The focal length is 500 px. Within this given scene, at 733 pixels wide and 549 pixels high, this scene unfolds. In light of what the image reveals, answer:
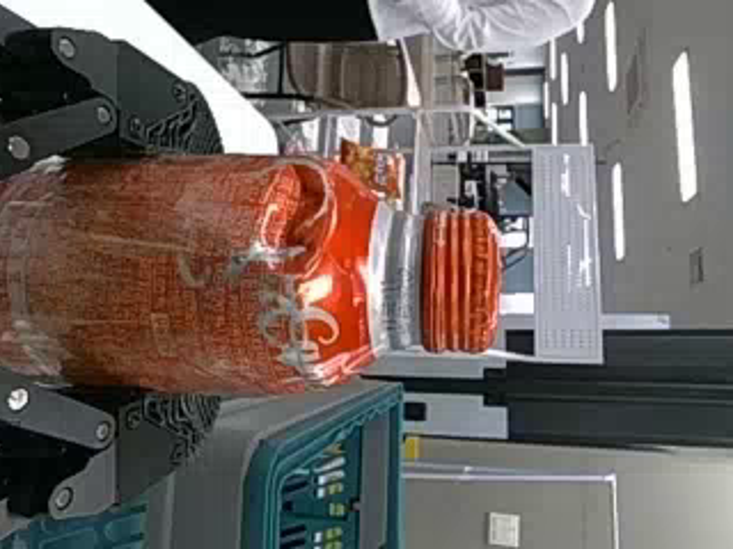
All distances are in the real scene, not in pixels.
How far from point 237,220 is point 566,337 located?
4.815 feet

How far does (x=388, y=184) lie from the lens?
164.6cm

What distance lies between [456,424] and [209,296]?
189.3 centimetres

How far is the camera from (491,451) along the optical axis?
6.984ft

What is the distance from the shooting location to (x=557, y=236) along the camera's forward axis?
4.886 feet

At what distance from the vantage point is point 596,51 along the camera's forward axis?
6.738m

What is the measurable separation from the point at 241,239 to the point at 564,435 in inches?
61.41

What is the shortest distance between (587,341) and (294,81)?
1400mm

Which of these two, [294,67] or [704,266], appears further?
[704,266]

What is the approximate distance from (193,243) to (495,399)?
4.643 ft

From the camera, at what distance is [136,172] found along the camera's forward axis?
0.135m

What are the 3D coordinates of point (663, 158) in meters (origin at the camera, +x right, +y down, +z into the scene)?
(2.945, -1.150, 4.676)

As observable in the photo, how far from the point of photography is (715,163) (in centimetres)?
360.0

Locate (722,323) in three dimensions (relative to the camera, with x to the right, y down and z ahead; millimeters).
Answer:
(2546, 353, 3332)

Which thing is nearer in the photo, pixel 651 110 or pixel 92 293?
pixel 92 293

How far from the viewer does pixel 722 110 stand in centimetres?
356.0

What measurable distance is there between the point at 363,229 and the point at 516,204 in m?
9.653

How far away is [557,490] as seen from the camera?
79.38 inches

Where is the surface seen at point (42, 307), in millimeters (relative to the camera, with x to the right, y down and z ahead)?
(-82, 8, 132)

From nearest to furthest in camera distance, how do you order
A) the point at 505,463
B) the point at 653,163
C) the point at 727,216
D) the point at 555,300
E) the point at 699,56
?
the point at 555,300 < the point at 505,463 < the point at 727,216 < the point at 699,56 < the point at 653,163

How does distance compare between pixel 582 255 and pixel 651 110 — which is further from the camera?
pixel 651 110

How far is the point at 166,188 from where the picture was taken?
0.131 metres

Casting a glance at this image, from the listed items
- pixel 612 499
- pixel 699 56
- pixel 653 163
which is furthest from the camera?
pixel 653 163
